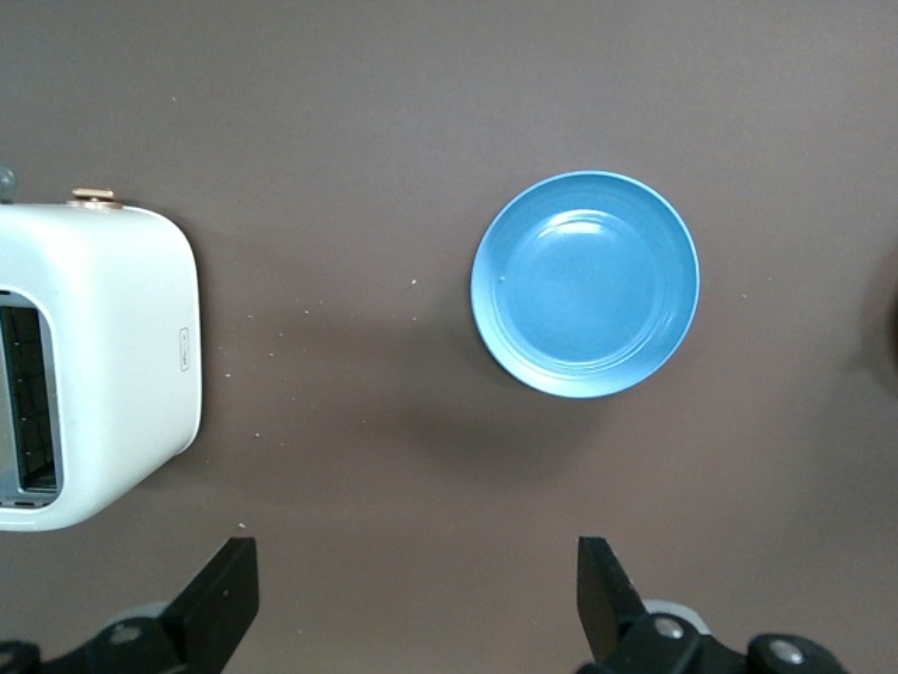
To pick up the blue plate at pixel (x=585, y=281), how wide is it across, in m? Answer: 0.198
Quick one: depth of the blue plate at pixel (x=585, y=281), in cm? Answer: 48.8
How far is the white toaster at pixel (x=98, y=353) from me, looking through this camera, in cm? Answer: 35.7
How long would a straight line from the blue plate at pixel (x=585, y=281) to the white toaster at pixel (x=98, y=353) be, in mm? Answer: 382
